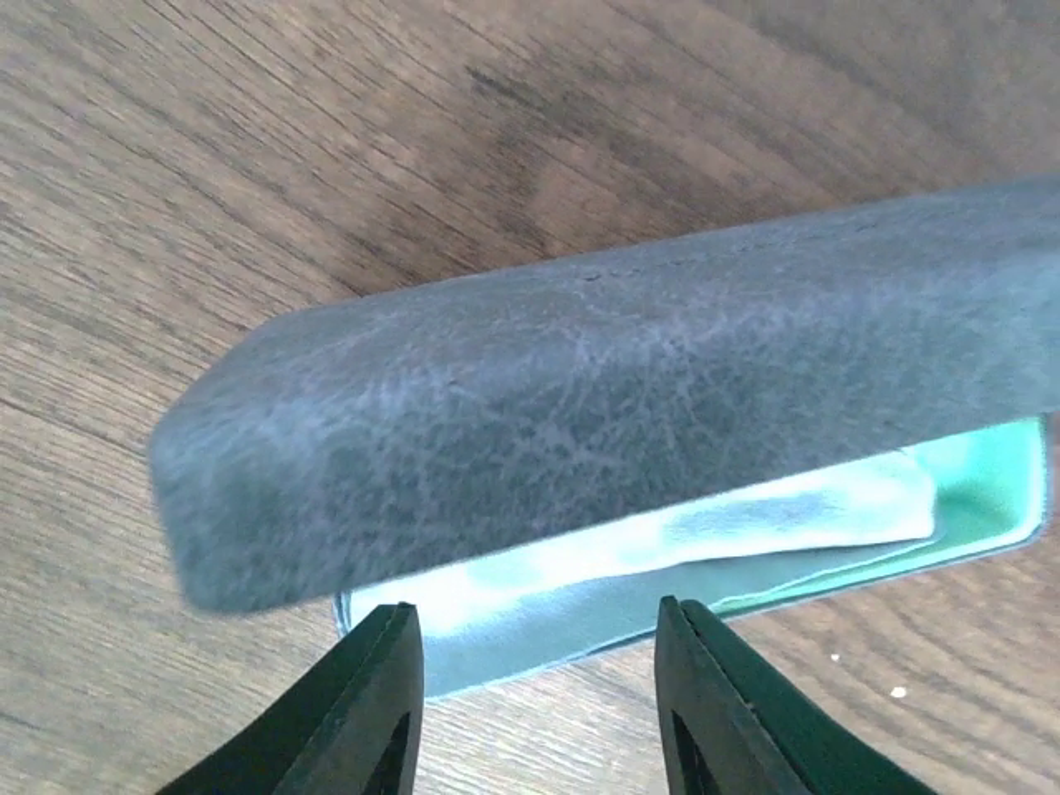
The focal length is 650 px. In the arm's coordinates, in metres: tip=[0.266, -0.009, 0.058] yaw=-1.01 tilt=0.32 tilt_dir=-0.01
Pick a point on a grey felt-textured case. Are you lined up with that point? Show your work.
Grey felt-textured case: pixel (381, 438)
Where the gripper would land: (506, 540)
Error right in the picture ≈ -0.018 m
Error up in the picture ≈ 0.039 m
Picture right, in the arm's axes = (cos(yaw), sin(yaw)) = (cos(-1.01), sin(-1.01)) = (0.532, -0.847)
Picture up, in the arm's axes = (-sin(yaw), cos(yaw)) = (0.847, 0.532)
Move = error right × picture right + error up × picture up = -0.018 × (0.532, -0.847) + 0.039 × (0.847, 0.532) = (0.023, 0.036) m
New position = tip + move = (0.266, -0.009) + (0.023, 0.036) = (0.289, 0.027) m
Distance to move = √(0.023² + 0.036²) = 0.043 m
Lined up (within 0.02 m)? 0.043 ≥ 0.02, so no
